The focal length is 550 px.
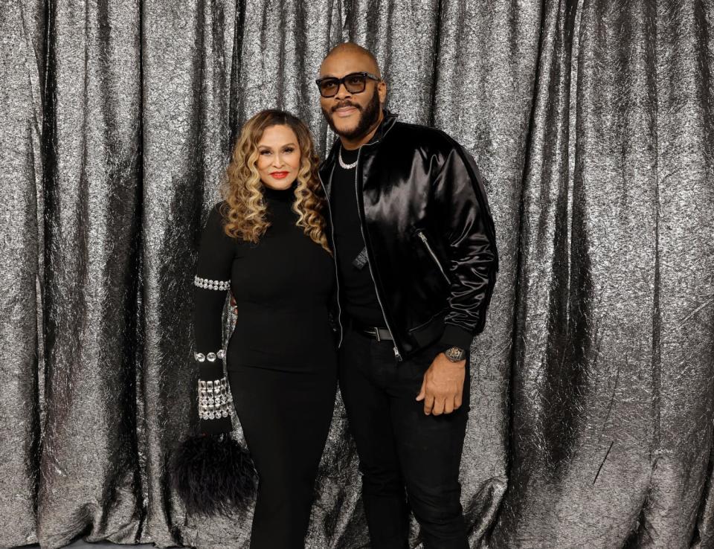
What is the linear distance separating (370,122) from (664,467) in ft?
5.85

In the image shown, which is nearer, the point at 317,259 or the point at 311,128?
the point at 317,259

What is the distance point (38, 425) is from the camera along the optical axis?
2.44 metres

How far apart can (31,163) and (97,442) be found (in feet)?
4.01

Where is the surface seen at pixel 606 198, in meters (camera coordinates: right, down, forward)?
(0.98, -0.30, 2.17)

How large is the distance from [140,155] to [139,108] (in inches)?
7.5

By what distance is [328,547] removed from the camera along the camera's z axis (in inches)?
95.8

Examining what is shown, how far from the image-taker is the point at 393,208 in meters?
1.72

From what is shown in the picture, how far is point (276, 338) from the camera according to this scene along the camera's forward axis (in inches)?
69.3

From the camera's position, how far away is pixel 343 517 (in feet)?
7.93

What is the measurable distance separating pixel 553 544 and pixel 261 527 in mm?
1270

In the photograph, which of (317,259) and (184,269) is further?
(184,269)

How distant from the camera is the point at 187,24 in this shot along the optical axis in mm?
2260

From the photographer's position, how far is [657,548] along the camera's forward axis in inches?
87.8

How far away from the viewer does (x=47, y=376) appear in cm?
241

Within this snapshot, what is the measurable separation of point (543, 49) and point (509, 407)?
147 cm

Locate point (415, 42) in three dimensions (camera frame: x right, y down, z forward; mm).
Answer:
(233, -928, 2203)

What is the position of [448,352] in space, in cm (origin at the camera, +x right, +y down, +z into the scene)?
(28, 24, 167)

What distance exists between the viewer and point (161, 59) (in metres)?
2.26

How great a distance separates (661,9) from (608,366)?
140 centimetres
